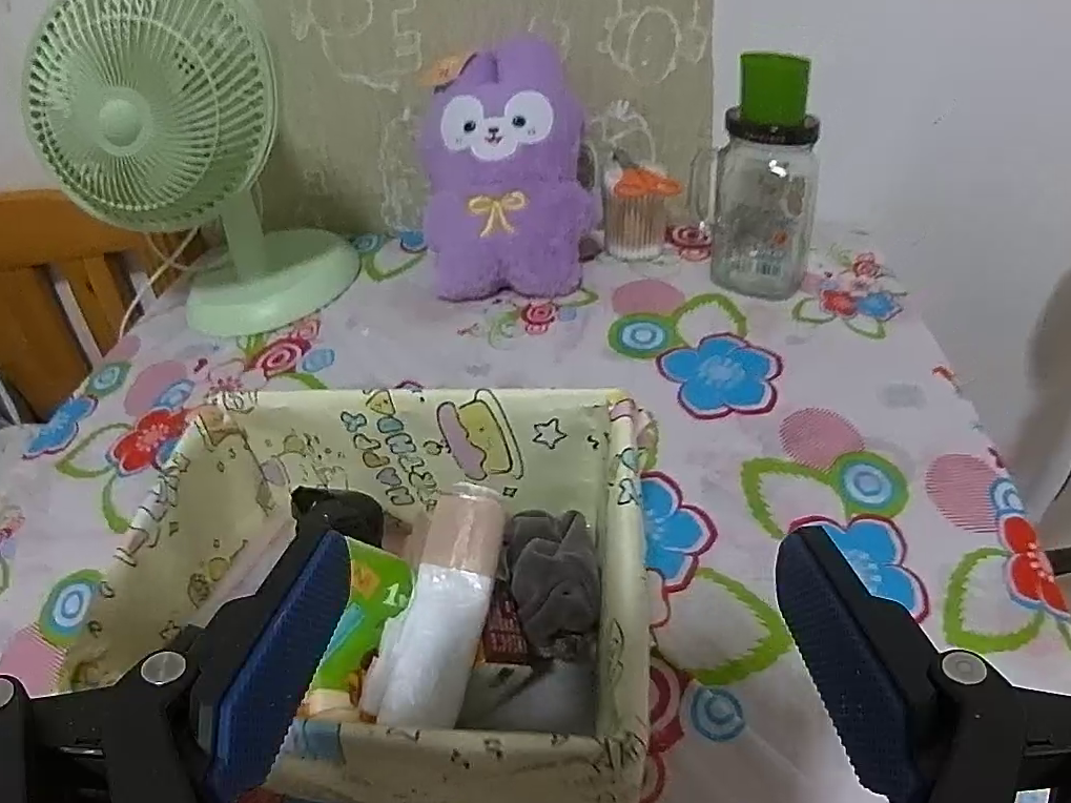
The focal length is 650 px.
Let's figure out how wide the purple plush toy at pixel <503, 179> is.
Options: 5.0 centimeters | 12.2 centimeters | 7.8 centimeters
12.2 centimeters
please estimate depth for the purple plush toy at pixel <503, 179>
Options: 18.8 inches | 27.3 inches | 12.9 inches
18.8 inches
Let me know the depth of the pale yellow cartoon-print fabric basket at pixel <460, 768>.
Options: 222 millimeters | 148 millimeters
148 millimeters
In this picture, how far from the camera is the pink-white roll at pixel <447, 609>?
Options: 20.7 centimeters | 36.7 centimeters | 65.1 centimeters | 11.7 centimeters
20.7 centimeters
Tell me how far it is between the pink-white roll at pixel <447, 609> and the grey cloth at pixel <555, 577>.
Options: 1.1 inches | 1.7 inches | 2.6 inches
1.7 inches
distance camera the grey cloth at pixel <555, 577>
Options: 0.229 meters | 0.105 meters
0.229 meters
